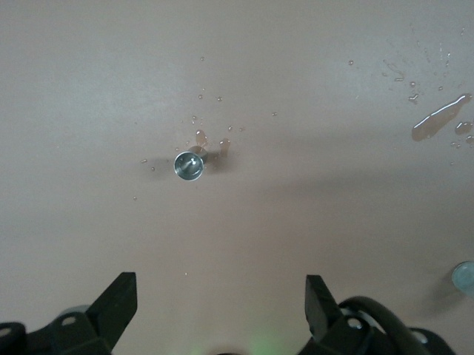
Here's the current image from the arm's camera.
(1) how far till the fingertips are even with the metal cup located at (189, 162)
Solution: approximately 31.0cm
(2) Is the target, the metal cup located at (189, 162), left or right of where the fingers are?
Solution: left
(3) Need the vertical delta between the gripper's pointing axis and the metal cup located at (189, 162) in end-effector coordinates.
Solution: 6.5cm up
